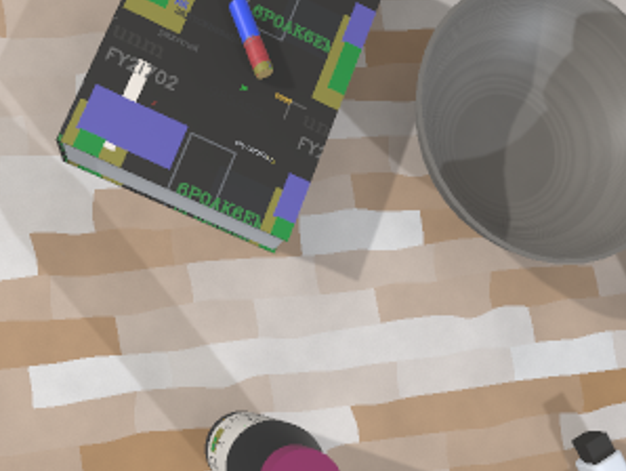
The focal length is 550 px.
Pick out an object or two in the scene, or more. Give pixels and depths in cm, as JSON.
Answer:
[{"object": "bowl", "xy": [549, 120], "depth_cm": 43.1}, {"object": "battery", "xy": [251, 38], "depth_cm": 33.2}, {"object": "plug", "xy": [601, 465], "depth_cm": 36.0}, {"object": "book", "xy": [192, 64], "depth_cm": 32.7}]

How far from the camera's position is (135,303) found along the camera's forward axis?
0.312 m

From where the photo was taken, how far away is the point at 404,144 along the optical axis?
1.298 ft

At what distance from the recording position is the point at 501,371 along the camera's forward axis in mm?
377

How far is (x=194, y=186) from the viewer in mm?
309

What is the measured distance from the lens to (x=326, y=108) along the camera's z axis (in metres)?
0.348

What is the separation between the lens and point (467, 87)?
41.5cm

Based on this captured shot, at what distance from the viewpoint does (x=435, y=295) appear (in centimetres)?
37.5
